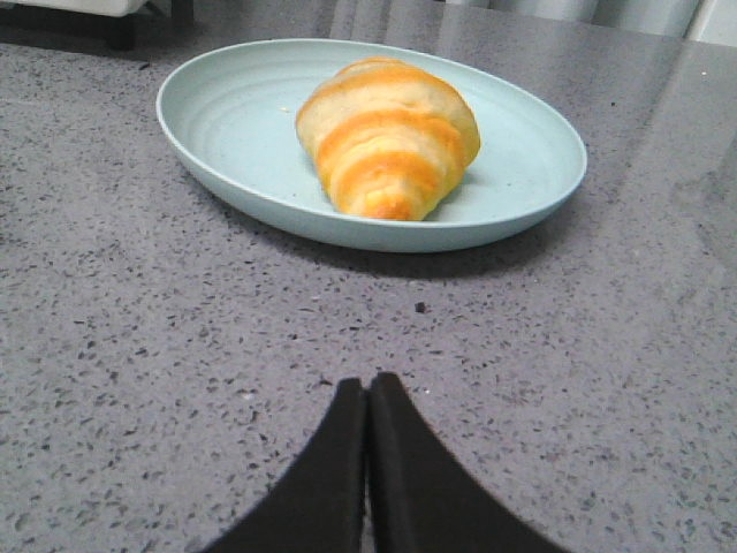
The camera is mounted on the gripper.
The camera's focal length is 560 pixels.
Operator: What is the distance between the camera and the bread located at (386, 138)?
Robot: 230mm.
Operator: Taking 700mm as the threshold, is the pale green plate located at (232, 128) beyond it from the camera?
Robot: No.
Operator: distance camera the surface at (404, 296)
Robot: 213mm.
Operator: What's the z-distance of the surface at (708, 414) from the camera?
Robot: 188mm.
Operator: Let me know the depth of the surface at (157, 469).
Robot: 145mm.
